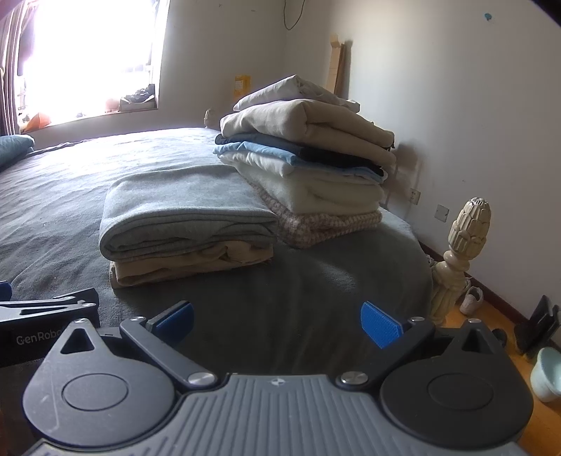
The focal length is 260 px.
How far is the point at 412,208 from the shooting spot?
60.59 inches

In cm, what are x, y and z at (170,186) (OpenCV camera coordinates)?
(-17.3, -9.0, 39.1)

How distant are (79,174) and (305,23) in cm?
232.5

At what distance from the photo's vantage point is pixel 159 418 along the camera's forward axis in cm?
4.0

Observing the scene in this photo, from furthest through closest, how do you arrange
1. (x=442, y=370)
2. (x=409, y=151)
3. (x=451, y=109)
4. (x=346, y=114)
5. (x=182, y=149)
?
1. (x=409, y=151)
2. (x=451, y=109)
3. (x=182, y=149)
4. (x=346, y=114)
5. (x=442, y=370)

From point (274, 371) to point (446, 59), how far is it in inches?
68.63

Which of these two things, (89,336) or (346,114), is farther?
(346,114)

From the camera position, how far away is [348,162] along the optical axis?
0.394 meters

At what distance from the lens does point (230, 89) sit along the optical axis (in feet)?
6.997

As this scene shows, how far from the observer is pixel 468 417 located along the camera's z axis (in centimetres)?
3.5

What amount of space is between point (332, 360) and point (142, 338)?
11.36 inches

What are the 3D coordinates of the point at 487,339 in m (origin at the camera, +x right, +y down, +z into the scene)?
(0.071, 0.033, 0.063)

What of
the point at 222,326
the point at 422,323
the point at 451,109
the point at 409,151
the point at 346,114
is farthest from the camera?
the point at 409,151

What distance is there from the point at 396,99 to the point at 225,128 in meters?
1.481

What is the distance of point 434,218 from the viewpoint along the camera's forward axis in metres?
1.422

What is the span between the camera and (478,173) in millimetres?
1111

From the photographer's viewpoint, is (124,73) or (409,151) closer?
(409,151)

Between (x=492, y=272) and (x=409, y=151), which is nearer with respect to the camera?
(x=492, y=272)

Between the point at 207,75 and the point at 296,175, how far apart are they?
2247 millimetres

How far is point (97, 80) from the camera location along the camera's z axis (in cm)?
188.7

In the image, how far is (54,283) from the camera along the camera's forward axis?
27.1 centimetres

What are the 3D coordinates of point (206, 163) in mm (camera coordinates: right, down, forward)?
(-230, -251, 789)

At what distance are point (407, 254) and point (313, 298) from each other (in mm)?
243
